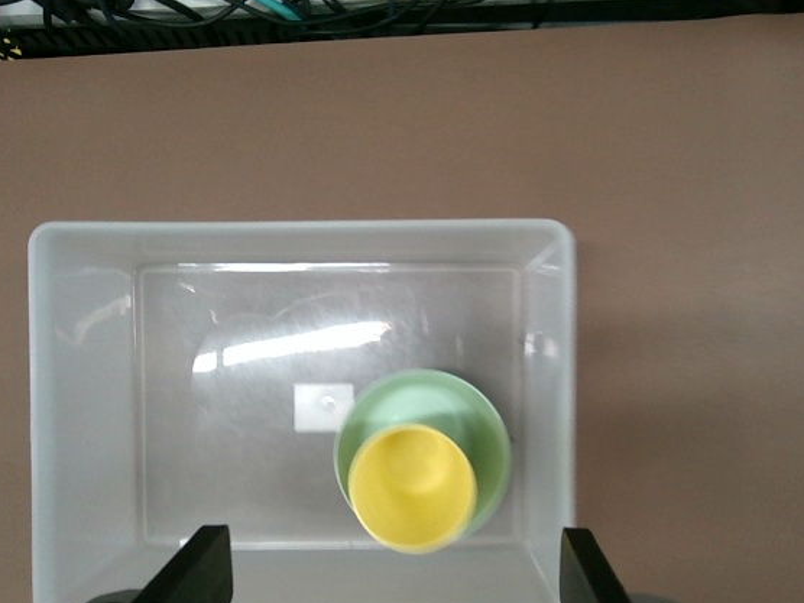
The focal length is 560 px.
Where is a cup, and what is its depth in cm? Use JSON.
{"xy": [412, 488], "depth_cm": 35.6}
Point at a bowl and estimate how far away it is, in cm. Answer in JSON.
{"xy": [480, 420], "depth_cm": 38.0}
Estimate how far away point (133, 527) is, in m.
0.423
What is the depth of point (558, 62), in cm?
42.7
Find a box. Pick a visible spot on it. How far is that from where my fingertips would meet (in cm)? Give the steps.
Where the fingertips would meet: pixel (396, 562), depth: about 16.4 cm
Box: pixel (65, 431), depth: about 34.8 cm
Forward = object depth - fingertip depth = 34.8 - 16.4 = 18.4 cm
Right of the fingertips: about -21.9 cm
Down from the fingertips: about -1.1 cm
Total distance = sqrt(forward^2 + right^2 + down^2) = sqrt(18.4^2 + (-21.9)^2 + (-1.1)^2) = 28.6 cm
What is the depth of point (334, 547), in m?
0.433
